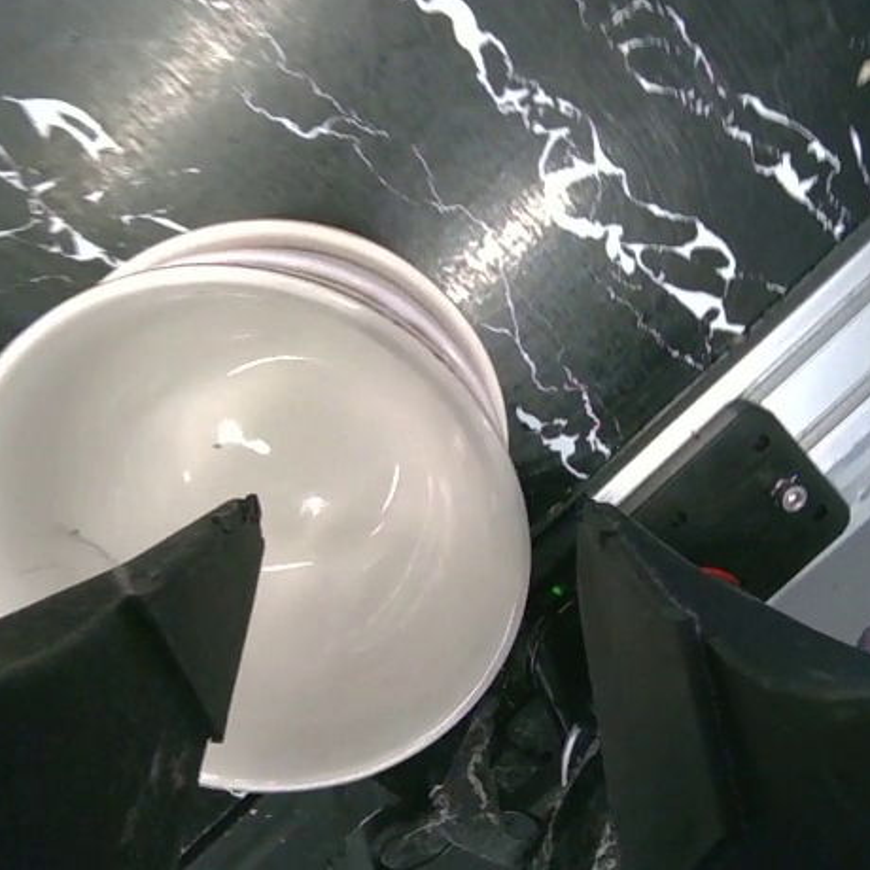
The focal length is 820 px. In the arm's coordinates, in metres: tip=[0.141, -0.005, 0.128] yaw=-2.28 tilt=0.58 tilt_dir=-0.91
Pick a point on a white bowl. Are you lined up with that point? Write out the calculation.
White bowl: pixel (277, 398)
Where the gripper would land: (391, 429)
Gap right in the image: about -0.027 m
Gap up in the image: about 0.004 m
Image right, in the arm's axes = (cos(yaw), sin(yaw)) = (cos(-2.28), sin(-2.28)) = (-0.651, -0.759)
Image up, in the arm's axes = (-sin(yaw), cos(yaw)) = (0.759, -0.651)
Move = gap right * image right + gap up * image up = -0.027 * (-0.651, -0.759) + 0.004 * (0.759, -0.651) = (0.021, 0.018) m
Target = tip + move = (0.141, -0.005) + (0.021, 0.018) = (0.162, 0.013) m
Distance to move = sqrt(0.021^2 + 0.018^2) = 0.028 m
Lined up (within 0.02 m)? 0.028 >= 0.02, so no
